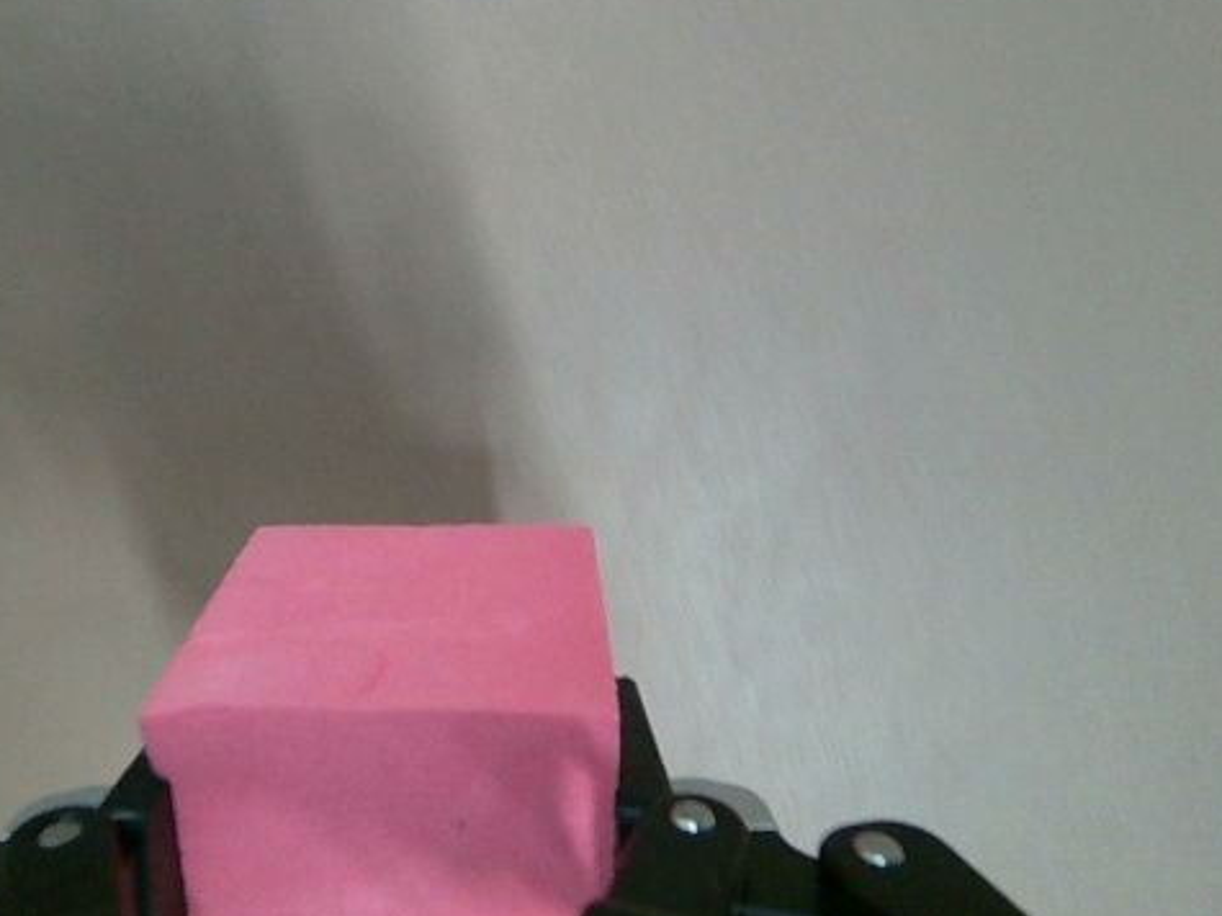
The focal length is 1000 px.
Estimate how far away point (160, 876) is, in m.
0.12
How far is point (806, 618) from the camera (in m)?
0.23
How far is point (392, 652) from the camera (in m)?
0.13
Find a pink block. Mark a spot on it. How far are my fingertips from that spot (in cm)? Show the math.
Where the fingertips would meet: at (411, 719), depth ~ 16.4 cm
Pink block: at (382, 719), depth ~ 12.0 cm
Forward = object depth - fingertip depth = 12.0 - 16.4 = -4.4 cm
Right of the fingertips ~ -0.1 cm
Down from the fingertips ~ -1.6 cm
Total distance = sqrt(forward**2 + right**2 + down**2) = sqrt((-4.4)**2 + (-0.1)**2 + (-1.6)**2) = 4.7 cm
